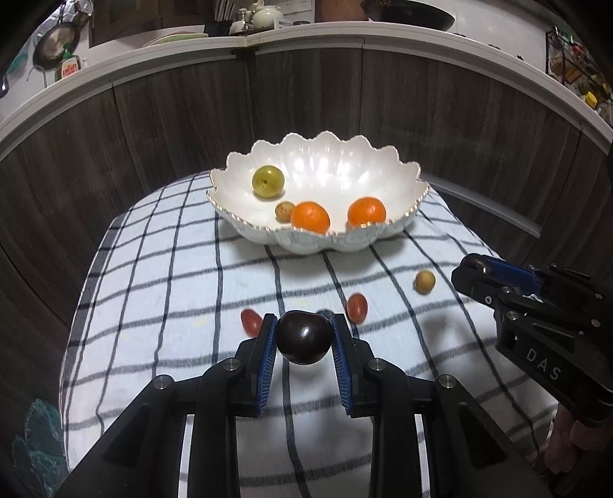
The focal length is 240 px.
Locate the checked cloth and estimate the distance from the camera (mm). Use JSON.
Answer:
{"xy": [161, 268], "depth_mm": 252}

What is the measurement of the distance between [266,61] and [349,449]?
0.85 metres

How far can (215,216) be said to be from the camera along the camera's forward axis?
32.5 centimetres

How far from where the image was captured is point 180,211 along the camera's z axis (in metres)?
0.34

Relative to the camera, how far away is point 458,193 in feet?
1.65

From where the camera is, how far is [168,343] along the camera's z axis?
186 mm

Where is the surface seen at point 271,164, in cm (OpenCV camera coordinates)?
(-5.3, -16.1, 36.9)

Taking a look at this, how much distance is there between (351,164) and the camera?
37.0 centimetres

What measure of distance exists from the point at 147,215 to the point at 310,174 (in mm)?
293

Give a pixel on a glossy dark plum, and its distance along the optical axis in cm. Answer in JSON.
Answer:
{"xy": [304, 338], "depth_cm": 10.4}

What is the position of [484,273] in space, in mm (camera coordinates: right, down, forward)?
(121, 9, 123)

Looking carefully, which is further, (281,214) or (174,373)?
(281,214)

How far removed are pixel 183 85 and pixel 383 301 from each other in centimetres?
66.7

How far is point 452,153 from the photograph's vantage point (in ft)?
1.47

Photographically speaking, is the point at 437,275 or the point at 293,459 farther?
the point at 437,275

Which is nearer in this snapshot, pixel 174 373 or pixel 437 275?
pixel 174 373

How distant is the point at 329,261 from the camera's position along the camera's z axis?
257 millimetres

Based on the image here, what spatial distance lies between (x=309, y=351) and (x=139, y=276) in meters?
0.25

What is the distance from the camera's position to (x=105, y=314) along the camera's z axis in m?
0.20
